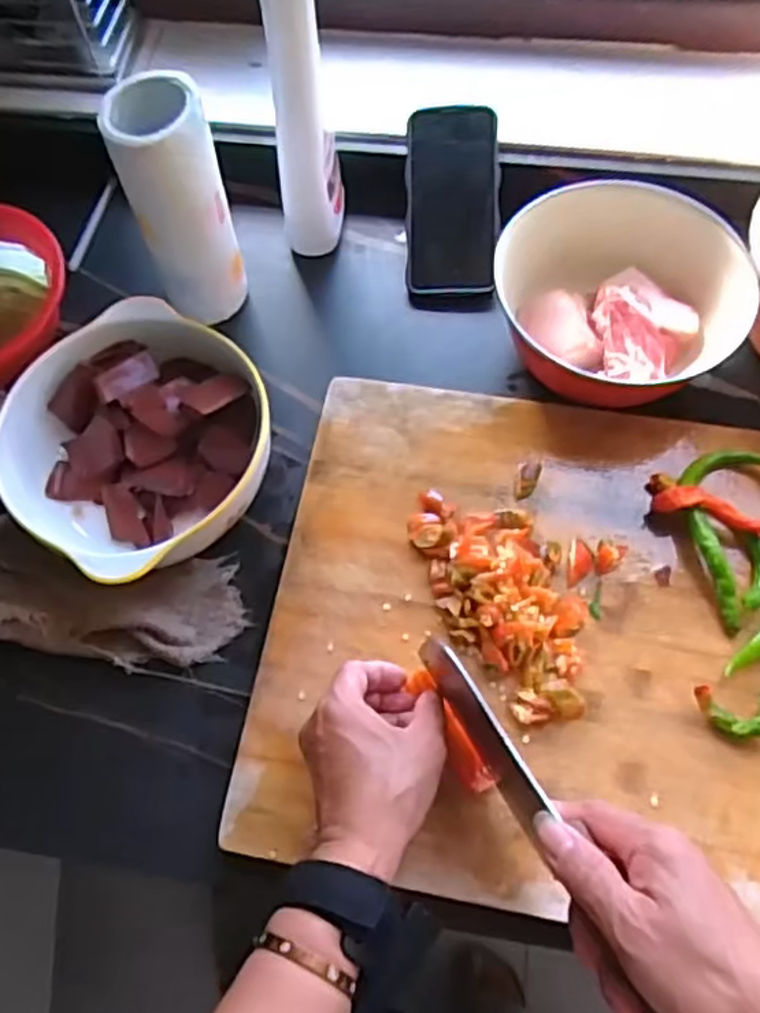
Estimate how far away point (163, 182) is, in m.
0.539
